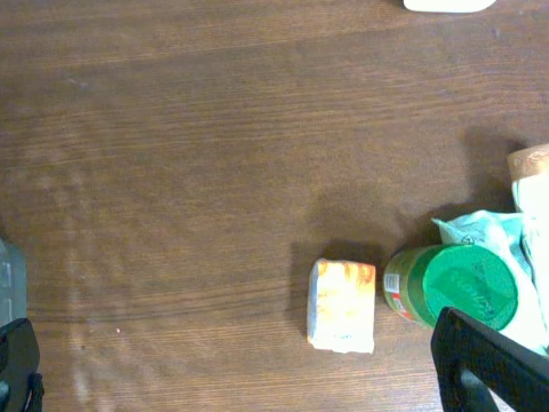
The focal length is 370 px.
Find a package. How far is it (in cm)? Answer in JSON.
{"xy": [341, 309], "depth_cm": 31.6}
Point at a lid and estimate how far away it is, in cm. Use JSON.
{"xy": [466, 282], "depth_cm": 26.3}
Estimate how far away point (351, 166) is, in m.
0.369
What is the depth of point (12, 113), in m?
0.397
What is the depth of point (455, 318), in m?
0.081
